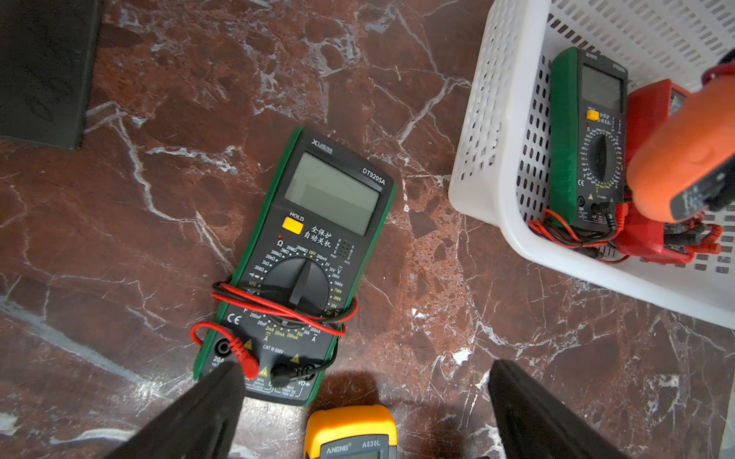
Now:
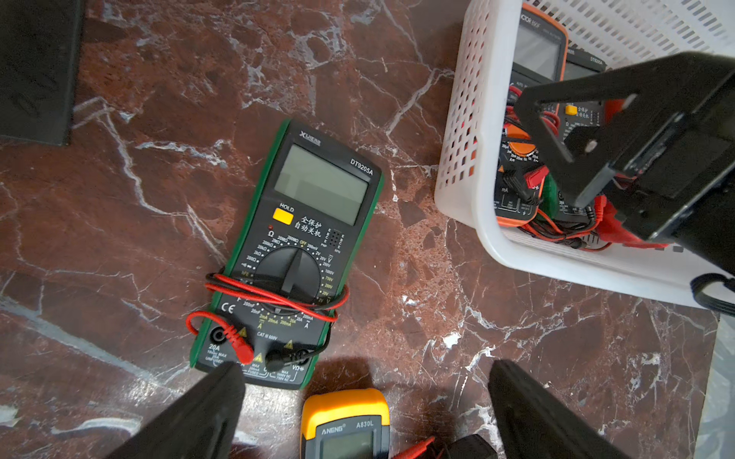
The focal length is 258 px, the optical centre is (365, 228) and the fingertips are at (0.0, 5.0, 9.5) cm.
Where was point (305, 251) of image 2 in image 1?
[314, 262]
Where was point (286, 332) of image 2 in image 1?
[292, 346]
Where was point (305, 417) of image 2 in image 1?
[309, 434]
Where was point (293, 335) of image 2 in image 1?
[299, 348]
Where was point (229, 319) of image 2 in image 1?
[235, 330]
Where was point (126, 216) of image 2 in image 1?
[135, 222]
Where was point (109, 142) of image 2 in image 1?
[120, 147]
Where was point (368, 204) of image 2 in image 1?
[380, 214]
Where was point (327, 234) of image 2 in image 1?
[337, 245]
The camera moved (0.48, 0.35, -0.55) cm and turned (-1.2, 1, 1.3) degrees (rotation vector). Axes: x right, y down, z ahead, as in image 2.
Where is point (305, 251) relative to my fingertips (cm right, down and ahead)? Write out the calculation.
Same point in image 1: (314, 262)
Lens distortion: small
With the camera's turn undone = (314, 262) rotated by (1.2, -1, -1.3) degrees = (310, 258)
Parallax in y = 258 - 251 = 7 px, too small to triangulate
Depth by eye ≈ 18.2 cm
Right of the camera = (x - centre x) · depth / focal length = (305 - 365) · 18.2 / 258 = -4.2 cm
Down from the camera = (y - centre y) · depth / focal length = (251 - 228) · 18.2 / 258 = 1.6 cm
Offset = (right, down, depth) - fingertips = (-4.2, 1.6, 18.2) - (0.0, 5.0, 9.5) = (-4.2, -3.4, 8.7) cm
Between the fingers? no
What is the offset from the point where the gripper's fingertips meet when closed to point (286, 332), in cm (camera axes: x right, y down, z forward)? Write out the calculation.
Same point in image 1: (292, 346)
Lens distortion: small, but non-square pixels can throw off triangulation
Depth by eye ≈ 17.6 cm
Right of the camera ≈ -5.4 cm
Down from the camera ≈ 6.7 cm
Offset = (right, down, depth) - fingertips = (-5.4, 6.7, 17.6) - (0.0, 5.0, 9.5) = (-5.4, 1.7, 8.1) cm
Between the fingers? no
